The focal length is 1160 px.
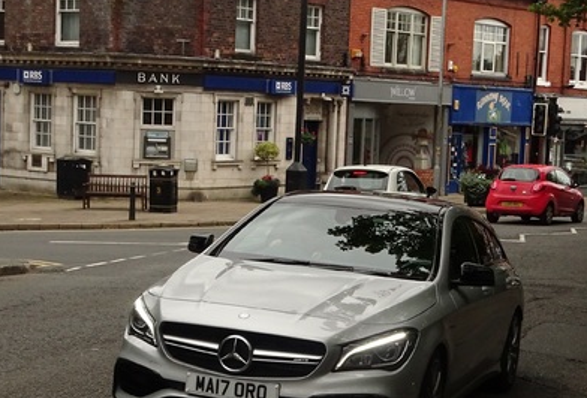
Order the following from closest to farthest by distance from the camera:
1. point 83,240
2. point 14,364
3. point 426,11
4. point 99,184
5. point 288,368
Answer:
1. point 288,368
2. point 14,364
3. point 83,240
4. point 99,184
5. point 426,11

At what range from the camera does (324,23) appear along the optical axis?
3843 centimetres

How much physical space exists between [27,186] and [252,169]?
22.5 feet

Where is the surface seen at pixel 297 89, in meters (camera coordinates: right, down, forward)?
(0.11, -3.30, 34.88)

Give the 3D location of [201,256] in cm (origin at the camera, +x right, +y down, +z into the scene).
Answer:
(-65, 41, 826)

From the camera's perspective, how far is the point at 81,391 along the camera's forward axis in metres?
8.56

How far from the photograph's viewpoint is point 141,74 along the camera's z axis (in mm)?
33606

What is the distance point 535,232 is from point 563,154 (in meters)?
24.3

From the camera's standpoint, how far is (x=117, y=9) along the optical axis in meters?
33.7

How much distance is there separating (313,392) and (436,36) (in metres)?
37.2

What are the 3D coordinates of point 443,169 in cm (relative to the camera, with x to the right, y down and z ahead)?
(563, -109, 4333)

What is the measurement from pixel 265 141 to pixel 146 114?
4.30 m

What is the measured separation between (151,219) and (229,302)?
21297 millimetres

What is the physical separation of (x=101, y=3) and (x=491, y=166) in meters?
18.6

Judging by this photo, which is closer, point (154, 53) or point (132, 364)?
point (132, 364)

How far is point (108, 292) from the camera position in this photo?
14.2 m

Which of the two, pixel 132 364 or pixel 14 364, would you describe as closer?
pixel 132 364

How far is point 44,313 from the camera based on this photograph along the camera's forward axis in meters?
12.2

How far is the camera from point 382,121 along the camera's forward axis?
141 ft

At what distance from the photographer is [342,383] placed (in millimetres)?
6691

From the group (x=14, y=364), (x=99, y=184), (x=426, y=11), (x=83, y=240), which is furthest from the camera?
(x=426, y=11)

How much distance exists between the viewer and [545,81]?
49.0 metres

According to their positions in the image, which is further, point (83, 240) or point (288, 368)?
point (83, 240)
